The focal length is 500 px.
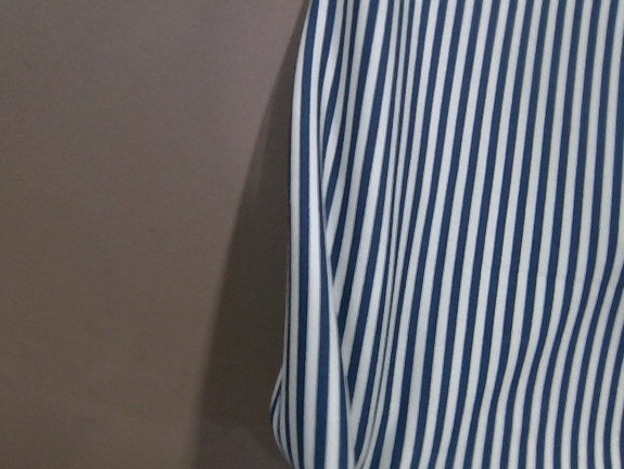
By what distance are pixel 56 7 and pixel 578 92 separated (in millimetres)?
198

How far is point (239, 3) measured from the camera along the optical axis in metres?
0.183

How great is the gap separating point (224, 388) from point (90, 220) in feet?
0.251

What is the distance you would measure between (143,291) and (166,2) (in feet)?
0.343

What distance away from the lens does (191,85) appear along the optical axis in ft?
0.597

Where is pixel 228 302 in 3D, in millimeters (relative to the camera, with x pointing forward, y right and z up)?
(181, -30, -24)

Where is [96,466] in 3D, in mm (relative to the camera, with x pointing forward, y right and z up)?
(177, -77, -82)

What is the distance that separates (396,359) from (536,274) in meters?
0.064

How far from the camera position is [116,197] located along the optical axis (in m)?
0.180

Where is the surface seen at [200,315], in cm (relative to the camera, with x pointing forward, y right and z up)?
(18.0, -4.0, -2.9)

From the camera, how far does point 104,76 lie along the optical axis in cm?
18.0

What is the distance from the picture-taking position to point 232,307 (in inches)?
7.11

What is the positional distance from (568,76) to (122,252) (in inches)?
7.15

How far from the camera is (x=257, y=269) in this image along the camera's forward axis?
181mm

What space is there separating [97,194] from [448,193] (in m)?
0.129

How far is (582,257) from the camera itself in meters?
0.196

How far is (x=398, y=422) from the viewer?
0.187 m

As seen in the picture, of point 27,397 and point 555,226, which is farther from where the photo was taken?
point 555,226

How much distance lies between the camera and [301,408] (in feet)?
0.468
